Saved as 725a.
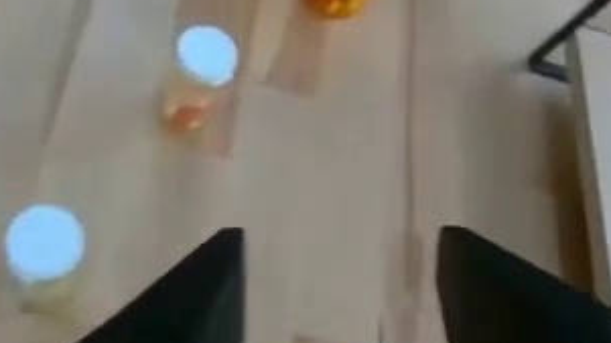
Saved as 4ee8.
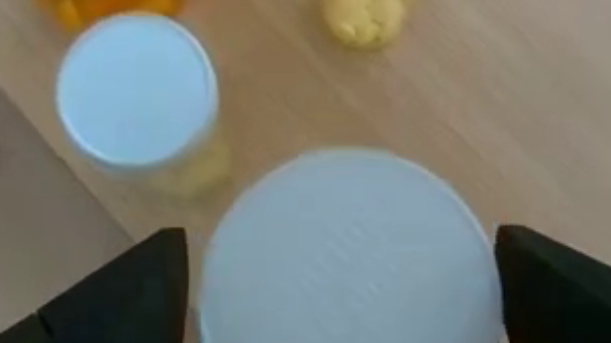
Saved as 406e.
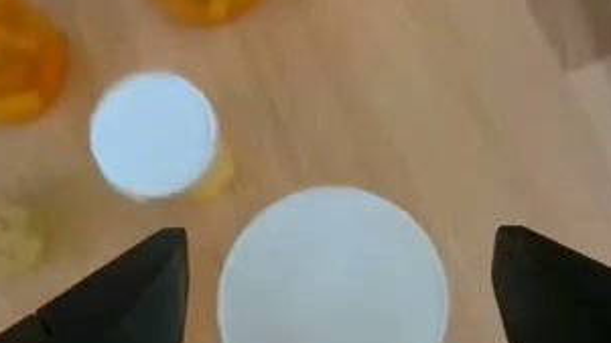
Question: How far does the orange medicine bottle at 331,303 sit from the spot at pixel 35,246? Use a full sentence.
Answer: Taking depth into account, the spot at pixel 35,246 and the orange medicine bottle at 331,303 are 0.106 metres apart.

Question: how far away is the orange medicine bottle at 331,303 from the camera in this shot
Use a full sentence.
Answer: The orange medicine bottle at 331,303 appears at a camera distance of 0.127 metres.

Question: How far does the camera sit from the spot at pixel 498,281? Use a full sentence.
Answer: By my estimate, the spot at pixel 498,281 is 0.107 metres from the camera.

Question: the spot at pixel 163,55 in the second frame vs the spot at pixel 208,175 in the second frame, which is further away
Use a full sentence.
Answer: Comparing the spot at pixel 163,55 in the second frame with the spot at pixel 208,175 in the second frame, the object at greater depth is the spot at pixel 208,175 in the second frame.

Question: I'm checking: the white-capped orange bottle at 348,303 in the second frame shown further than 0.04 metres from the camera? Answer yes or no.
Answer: yes

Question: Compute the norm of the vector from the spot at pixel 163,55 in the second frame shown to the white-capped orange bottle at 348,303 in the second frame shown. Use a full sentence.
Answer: The real-world distance between the spot at pixel 163,55 in the second frame shown and the white-capped orange bottle at 348,303 in the second frame shown is approximately 0.050 metres.

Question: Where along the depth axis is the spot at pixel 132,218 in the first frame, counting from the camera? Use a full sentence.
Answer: The camera sees the spot at pixel 132,218 in the first frame at a depth of 0.307 metres.

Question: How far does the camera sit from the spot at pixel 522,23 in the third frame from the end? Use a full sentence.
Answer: The z-distance from the camera to the spot at pixel 522,23 in the third frame from the end is 0.451 metres.

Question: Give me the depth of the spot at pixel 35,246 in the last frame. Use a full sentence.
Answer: From the lens, the spot at pixel 35,246 in the last frame is about 0.191 metres away.

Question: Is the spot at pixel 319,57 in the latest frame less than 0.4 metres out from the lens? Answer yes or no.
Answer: yes

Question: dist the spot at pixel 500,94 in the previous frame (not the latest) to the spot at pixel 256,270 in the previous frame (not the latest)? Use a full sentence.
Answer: Between the spot at pixel 500,94 in the previous frame (not the latest) and the spot at pixel 256,270 in the previous frame (not the latest), the distance is 0.103 metres.

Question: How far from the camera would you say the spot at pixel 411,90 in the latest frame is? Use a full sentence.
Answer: From where the picture was taken, the spot at pixel 411,90 in the latest frame is about 0.199 metres away.

